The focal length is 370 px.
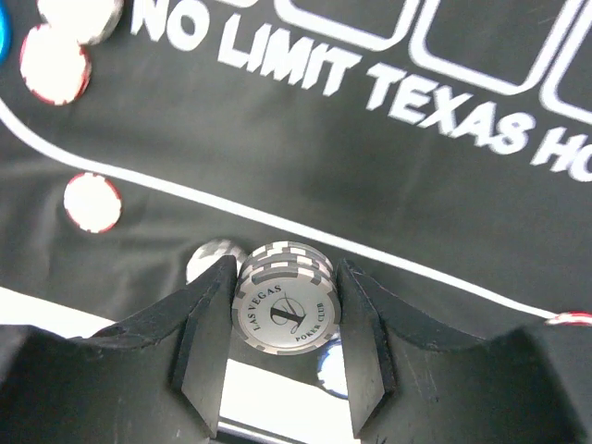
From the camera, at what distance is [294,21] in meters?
0.202

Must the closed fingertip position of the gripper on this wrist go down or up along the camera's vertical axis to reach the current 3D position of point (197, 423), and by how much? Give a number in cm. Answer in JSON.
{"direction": "down", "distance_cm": 3.1}

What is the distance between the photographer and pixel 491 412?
0.041m

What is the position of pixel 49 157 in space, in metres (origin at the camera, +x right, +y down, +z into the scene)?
(-0.166, -0.043, 0.245)

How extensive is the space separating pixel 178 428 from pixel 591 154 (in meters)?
0.254

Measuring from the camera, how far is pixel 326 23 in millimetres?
201

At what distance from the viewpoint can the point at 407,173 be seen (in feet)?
0.740

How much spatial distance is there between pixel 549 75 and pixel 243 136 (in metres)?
0.177

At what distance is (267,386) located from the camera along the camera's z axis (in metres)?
0.300

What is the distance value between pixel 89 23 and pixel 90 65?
0.031 meters

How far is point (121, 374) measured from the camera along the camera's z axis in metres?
0.050

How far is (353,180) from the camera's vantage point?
23.1cm

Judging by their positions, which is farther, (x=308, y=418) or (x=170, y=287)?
(x=308, y=418)

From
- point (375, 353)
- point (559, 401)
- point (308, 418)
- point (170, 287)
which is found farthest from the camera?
point (308, 418)

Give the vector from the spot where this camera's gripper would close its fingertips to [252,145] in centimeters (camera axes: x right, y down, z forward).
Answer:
(-2.3, -6.6, 8.0)

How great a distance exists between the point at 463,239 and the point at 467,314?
0.059 m

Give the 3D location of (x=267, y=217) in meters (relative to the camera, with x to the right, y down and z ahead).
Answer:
(-0.018, -0.002, 0.246)

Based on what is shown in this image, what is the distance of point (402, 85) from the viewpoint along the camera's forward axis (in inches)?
8.19

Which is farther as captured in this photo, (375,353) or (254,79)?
(254,79)

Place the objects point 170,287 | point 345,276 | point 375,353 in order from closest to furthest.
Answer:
point 375,353 < point 345,276 < point 170,287

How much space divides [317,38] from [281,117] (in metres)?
0.049

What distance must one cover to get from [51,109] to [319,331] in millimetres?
224

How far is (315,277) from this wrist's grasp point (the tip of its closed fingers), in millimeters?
26

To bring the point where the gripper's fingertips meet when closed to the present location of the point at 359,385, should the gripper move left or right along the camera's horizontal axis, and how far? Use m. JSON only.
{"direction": "right", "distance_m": 0.021}

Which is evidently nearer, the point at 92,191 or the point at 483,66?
the point at 483,66

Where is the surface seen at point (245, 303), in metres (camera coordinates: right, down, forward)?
(-0.017, 0.029, 0.129)

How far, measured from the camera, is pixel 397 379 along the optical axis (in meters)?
0.067
